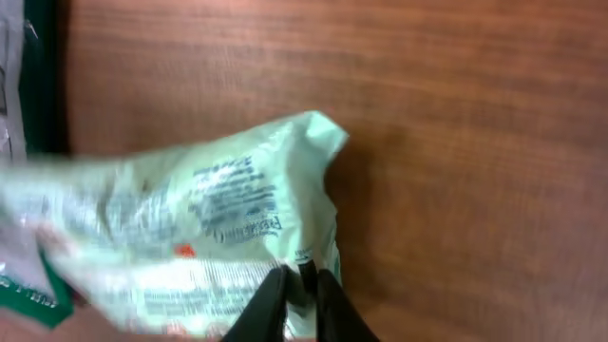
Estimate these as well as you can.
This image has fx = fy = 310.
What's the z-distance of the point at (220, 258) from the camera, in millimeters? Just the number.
105

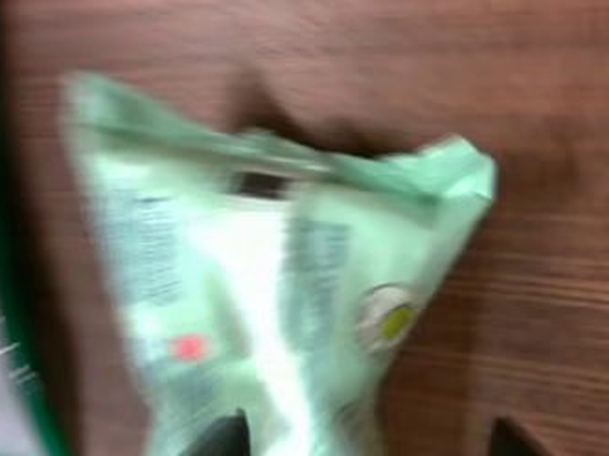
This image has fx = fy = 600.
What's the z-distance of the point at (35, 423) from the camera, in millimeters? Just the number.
195

